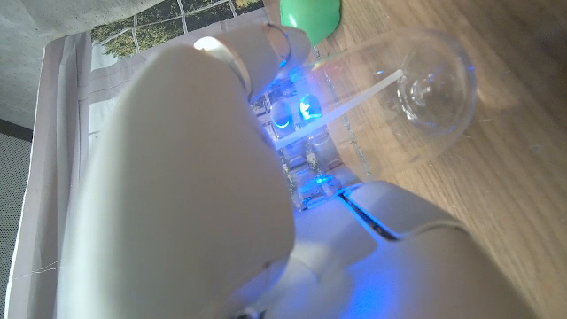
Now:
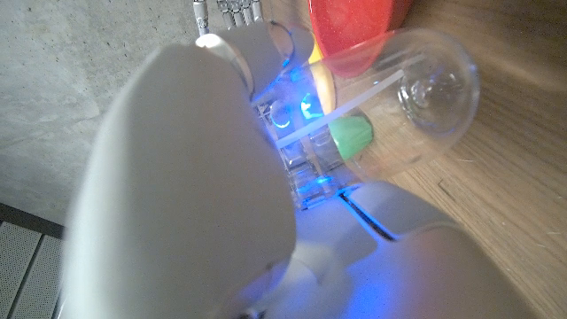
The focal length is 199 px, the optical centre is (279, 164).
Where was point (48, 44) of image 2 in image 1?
out of view
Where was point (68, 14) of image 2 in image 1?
out of view
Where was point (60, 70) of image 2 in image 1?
out of view
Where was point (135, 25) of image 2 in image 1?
out of view
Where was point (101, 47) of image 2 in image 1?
out of view
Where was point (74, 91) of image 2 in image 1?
out of view
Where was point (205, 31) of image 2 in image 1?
out of view
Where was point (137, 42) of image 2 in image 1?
out of view
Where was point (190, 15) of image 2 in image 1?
out of view
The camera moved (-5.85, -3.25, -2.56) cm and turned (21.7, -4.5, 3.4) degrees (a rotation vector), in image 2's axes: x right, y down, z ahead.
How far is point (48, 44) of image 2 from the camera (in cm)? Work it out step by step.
Match in image 1: out of view, so can't triangulate
Estimated depth ~ 71.9 cm
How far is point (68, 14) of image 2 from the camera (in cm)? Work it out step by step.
Match in image 1: out of view, so can't triangulate
Estimated depth ~ 68.7 cm
